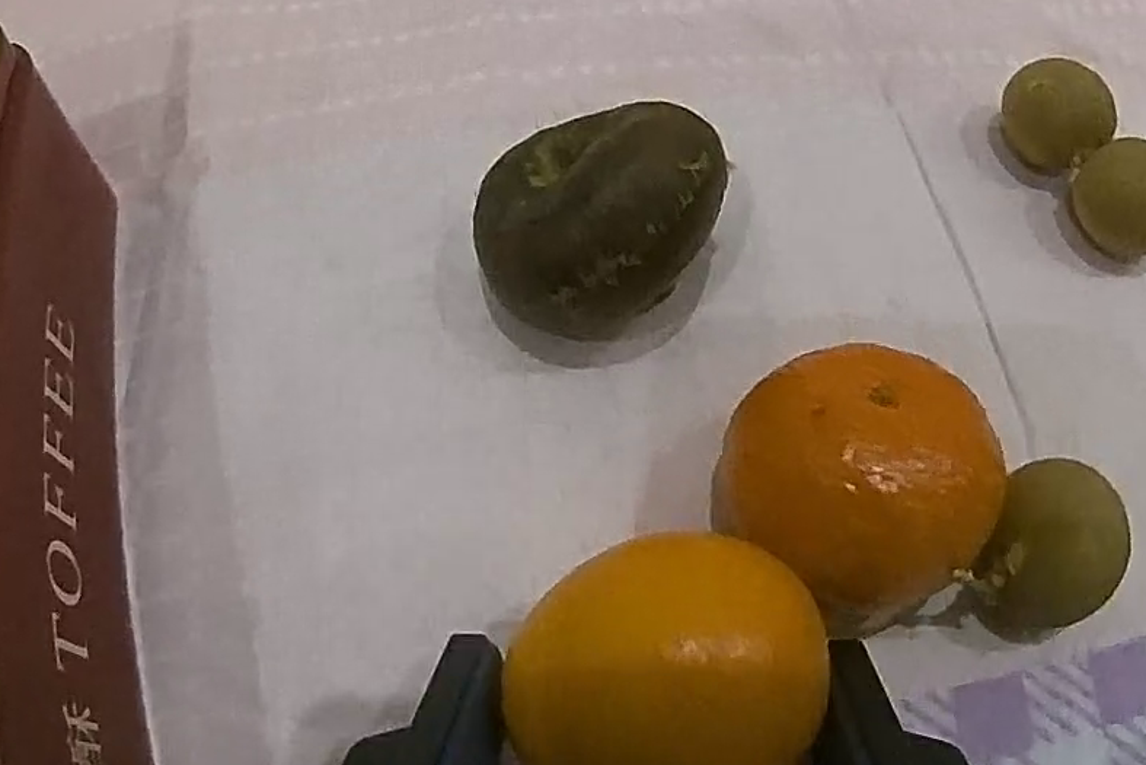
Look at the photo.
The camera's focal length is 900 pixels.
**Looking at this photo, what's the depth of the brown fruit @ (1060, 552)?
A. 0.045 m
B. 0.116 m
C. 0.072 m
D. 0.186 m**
B. 0.116 m

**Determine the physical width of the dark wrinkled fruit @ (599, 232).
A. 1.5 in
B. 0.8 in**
A. 1.5 in

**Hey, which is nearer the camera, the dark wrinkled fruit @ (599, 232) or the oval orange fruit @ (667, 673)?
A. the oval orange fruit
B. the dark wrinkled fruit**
A. the oval orange fruit

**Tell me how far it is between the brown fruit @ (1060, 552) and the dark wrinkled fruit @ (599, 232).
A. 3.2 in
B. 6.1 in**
A. 3.2 in

